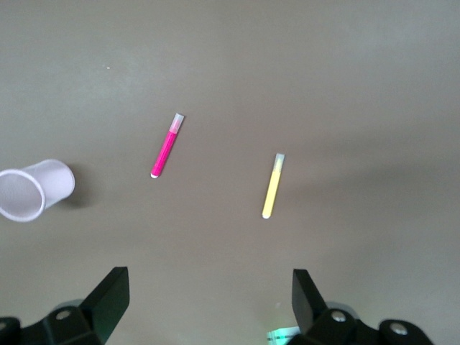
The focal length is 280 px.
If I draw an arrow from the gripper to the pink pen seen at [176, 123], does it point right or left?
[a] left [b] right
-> [a]
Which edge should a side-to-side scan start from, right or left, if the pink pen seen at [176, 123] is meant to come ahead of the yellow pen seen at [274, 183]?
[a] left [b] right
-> [a]
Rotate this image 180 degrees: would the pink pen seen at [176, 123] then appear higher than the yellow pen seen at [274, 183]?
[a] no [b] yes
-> [a]
